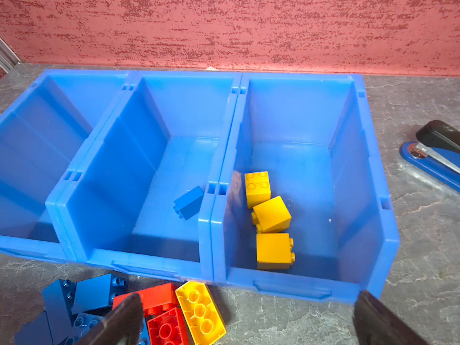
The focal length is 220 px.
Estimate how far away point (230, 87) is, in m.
0.30
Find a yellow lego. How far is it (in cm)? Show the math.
Position in the image: (202, 316)
Edge pixels: (186, 320), (217, 308)
Size in pixels = √((217 − 186)² + (320 − 308)²) = 33 px
Real size ≈ 3.4 cm
Depth = focal length × real size ÷ size in pixels = 220 × 3.4 ÷ 33 = 22.7 cm
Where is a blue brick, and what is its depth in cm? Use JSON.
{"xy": [187, 203], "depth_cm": 28.6}
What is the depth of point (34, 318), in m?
0.26
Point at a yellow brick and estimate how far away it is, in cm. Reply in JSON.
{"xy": [256, 180], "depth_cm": 28.7}
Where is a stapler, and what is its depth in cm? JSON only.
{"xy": [443, 153], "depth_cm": 29.6}
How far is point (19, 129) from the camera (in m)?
0.29
